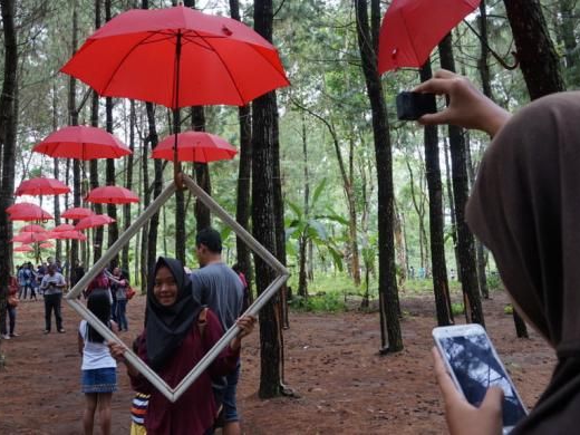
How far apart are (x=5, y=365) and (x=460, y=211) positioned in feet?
31.6

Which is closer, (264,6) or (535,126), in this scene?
(535,126)

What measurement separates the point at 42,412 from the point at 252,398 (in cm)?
325

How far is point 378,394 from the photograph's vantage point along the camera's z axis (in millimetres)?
7879

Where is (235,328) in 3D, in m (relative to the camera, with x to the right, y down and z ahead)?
(-0.33, 0.67, 3.36)

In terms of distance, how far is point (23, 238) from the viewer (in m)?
24.8

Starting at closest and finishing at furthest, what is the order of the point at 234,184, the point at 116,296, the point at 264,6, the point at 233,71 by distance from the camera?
the point at 233,71 → the point at 264,6 → the point at 116,296 → the point at 234,184

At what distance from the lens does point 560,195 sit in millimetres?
822

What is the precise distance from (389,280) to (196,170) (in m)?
5.44

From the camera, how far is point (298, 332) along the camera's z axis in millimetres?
13975

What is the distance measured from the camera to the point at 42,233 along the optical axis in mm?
23649

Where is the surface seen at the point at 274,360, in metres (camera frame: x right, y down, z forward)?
(-0.21, 1.96, 7.67)

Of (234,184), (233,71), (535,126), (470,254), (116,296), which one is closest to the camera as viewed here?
(535,126)

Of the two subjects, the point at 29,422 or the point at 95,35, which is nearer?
the point at 95,35

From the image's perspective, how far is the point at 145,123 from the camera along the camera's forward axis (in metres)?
27.1

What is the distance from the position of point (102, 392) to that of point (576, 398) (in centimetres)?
564

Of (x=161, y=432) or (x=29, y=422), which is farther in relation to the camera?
(x=29, y=422)

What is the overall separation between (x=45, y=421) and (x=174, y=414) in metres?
5.41

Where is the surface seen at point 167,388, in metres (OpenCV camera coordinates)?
(-0.69, 0.97, 3.14)

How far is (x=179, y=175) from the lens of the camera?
11.0ft

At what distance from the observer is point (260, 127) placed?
25.1 ft

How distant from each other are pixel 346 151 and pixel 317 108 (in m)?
12.6

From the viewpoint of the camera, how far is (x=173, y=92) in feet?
15.1
